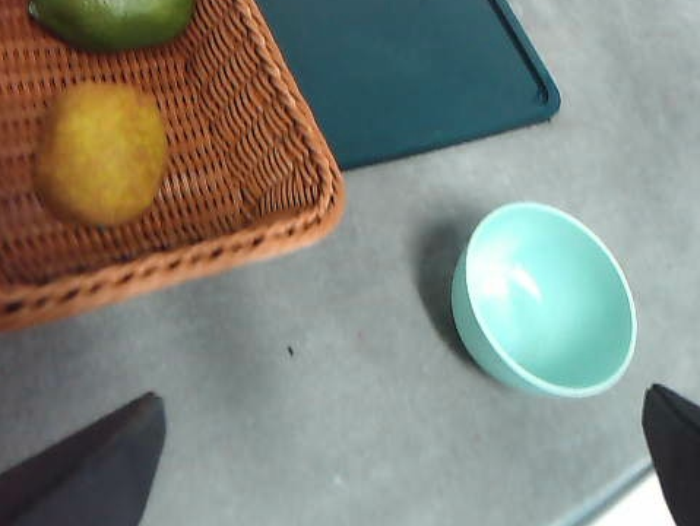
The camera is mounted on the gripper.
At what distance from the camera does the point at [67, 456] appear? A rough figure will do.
10 centimeters.
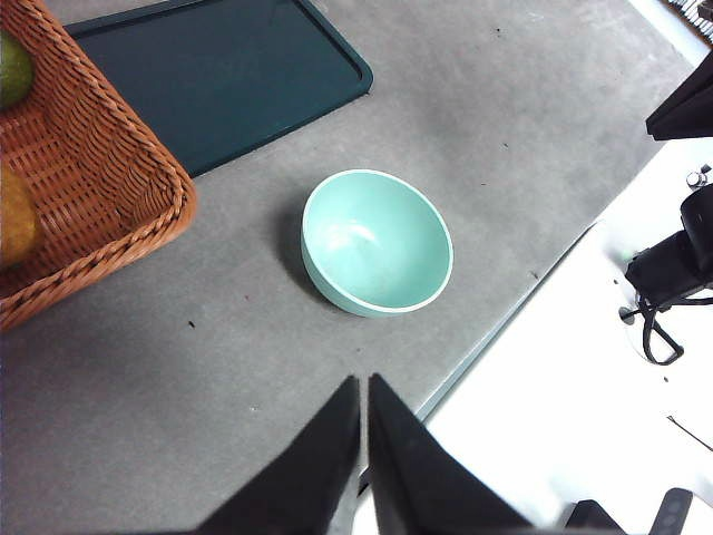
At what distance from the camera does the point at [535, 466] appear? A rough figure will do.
40 centimeters.
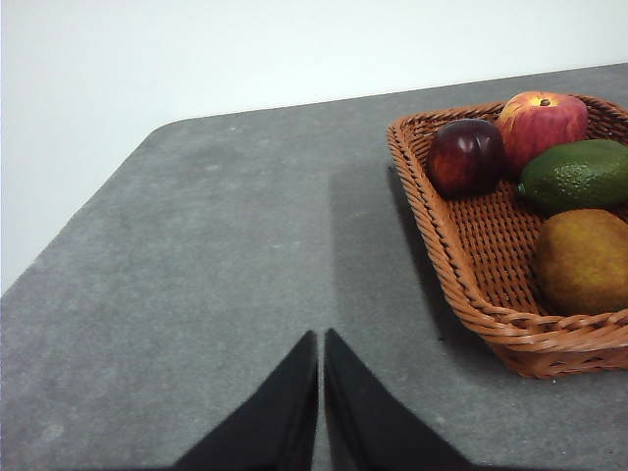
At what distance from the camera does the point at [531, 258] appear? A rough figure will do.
31 centimeters.
